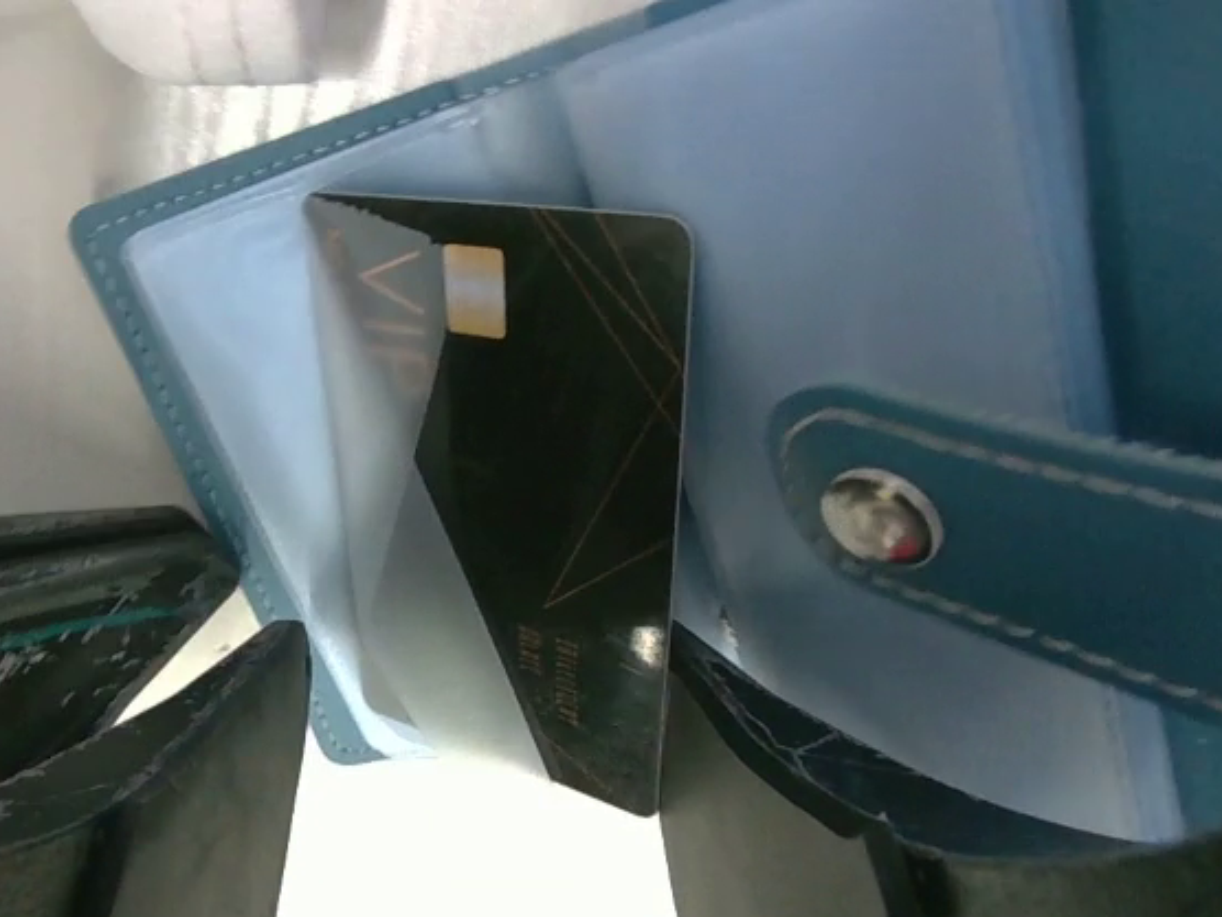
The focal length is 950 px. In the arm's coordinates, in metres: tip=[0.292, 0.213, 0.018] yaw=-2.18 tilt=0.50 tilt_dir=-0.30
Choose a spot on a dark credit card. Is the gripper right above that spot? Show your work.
Dark credit card: pixel (546, 291)
Spot straight below the gripper: (470, 637)
Gap right in the picture ≈ 0.012 m
Gap up in the picture ≈ 0.056 m
Picture right, in the arm's axes = (cos(yaw), sin(yaw)) = (cos(-2.18), sin(-2.18)) = (-0.572, -0.820)
Picture up, in the arm's axes = (-sin(yaw), cos(yaw)) = (0.820, -0.572)
Move = gap right · picture right + gap up · picture up = 0.012 · (-0.572, -0.820) + 0.056 · (0.820, -0.572) = (0.039, -0.042) m
New position = tip + move = (0.292, 0.213) + (0.039, -0.042) = (0.331, 0.171) m
Length of the move = √(0.039² + (-0.042)²) = 0.057 m
Lined up (within 0.02 m)? 0.057 ≥ 0.02, so no
